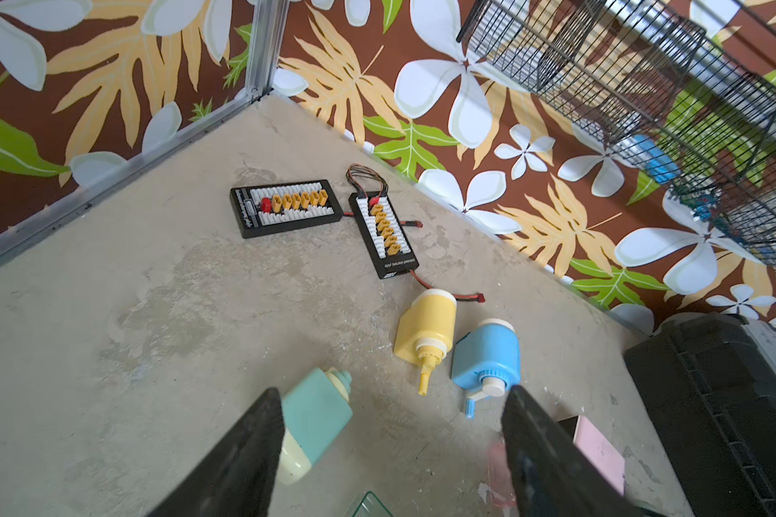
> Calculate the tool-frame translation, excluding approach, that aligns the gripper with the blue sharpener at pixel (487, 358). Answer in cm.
10.6 cm right and 22.3 cm down
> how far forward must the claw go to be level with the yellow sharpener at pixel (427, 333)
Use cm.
About 21.2 cm
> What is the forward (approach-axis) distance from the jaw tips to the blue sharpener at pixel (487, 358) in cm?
About 21.3 cm
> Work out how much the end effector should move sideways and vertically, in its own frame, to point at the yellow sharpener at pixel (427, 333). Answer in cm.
3.3 cm right and 18.4 cm down
